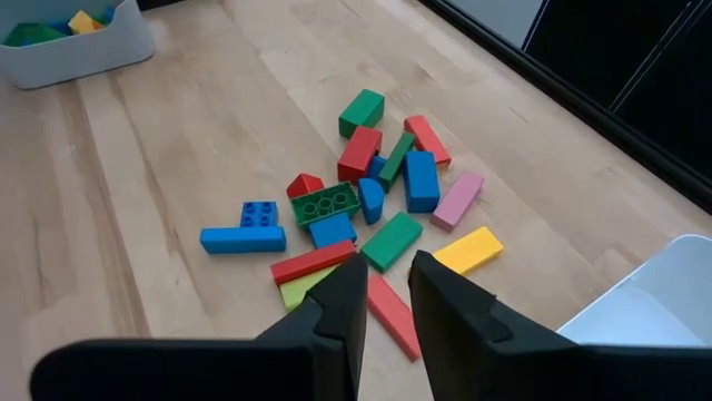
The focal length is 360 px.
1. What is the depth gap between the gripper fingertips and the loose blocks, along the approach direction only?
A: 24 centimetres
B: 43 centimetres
A
